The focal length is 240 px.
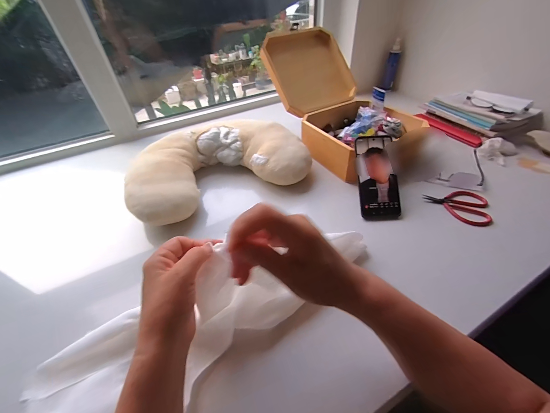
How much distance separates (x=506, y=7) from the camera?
0.60m

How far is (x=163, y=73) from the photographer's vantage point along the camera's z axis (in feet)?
4.62

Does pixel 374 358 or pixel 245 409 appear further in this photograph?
pixel 374 358

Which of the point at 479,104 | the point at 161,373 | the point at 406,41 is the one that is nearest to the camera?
the point at 161,373

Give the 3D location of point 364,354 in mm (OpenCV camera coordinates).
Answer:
(128, 212, 345)

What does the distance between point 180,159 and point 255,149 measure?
0.17 m

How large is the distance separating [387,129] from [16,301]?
153.4 centimetres

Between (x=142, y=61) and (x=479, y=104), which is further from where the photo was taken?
(x=142, y=61)

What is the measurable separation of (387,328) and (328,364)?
0.17m

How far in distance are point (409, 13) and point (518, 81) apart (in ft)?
1.38

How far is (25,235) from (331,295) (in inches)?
53.93

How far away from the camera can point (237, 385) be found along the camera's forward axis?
1.016ft

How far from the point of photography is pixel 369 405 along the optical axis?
32.6 centimetres

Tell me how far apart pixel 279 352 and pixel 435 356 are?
0.20 m

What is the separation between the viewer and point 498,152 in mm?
601

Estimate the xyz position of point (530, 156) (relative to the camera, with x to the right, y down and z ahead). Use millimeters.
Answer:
(642, -125, 604)

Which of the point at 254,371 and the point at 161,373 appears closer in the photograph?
the point at 161,373

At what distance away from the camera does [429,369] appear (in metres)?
0.23

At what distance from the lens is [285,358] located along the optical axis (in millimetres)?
348

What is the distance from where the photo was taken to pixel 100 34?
95.0 centimetres

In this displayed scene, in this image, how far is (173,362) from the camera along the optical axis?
8.32 inches

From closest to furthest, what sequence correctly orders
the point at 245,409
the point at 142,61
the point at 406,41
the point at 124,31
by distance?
the point at 245,409, the point at 406,41, the point at 124,31, the point at 142,61

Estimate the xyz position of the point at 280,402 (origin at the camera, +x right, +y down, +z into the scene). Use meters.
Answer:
(0.007, 0.267, 0.328)
